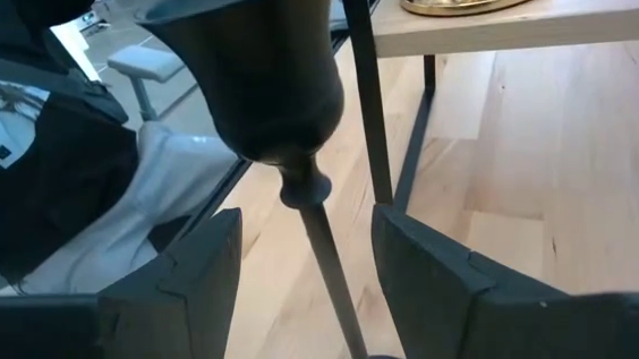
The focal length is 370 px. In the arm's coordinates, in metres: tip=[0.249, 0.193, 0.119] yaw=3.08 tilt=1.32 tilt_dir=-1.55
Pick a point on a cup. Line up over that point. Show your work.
Cup: pixel (257, 65)
Where the gripper would land: (310, 218)
Gap right in the image ≈ 0.001 m
Gap up in the image ≈ -0.004 m
Image right, in the arm's axes = (cos(yaw), sin(yaw)) = (cos(3.08), sin(3.08)) = (-0.998, 0.062)
Image up, in the arm's axes = (-sin(yaw), cos(yaw)) = (-0.062, -0.998)
Move = gap right × image right + gap up × image up = 0.001 × (-0.998, 0.062) + (-0.004) × (-0.062, -0.998) = (-0.001, 0.004) m
New position = tip + move = (0.249, 0.193) + (-0.001, 0.004) = (0.248, 0.197) m
Distance to move = √((-0.001)² + 0.004²) = 0.004 m
Lined up before moving (within 0.02 m)? 0.004 < 0.02, so yes
